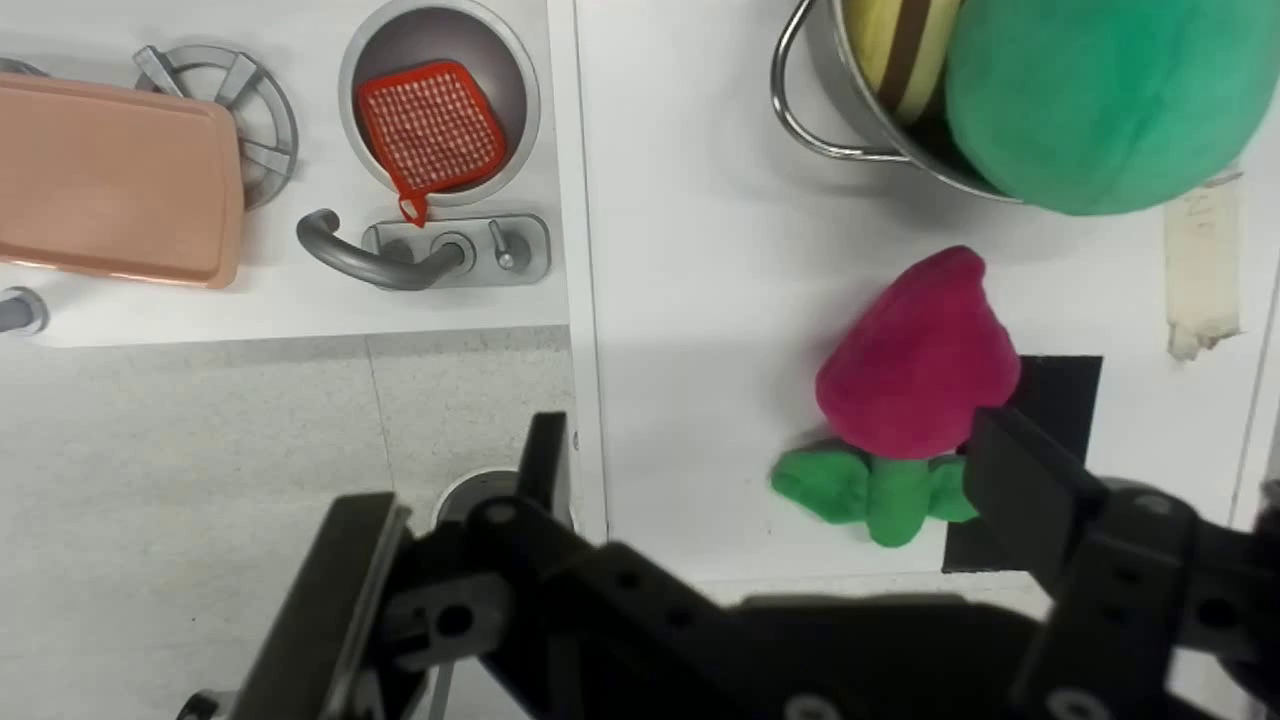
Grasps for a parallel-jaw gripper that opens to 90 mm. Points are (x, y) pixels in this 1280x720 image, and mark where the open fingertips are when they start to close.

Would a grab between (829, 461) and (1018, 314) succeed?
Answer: Yes

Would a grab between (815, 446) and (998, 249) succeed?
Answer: Yes

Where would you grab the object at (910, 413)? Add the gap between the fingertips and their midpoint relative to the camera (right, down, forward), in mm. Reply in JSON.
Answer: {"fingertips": [[832, 284], [971, 416]], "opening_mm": 71, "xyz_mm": [91, -3, 251]}

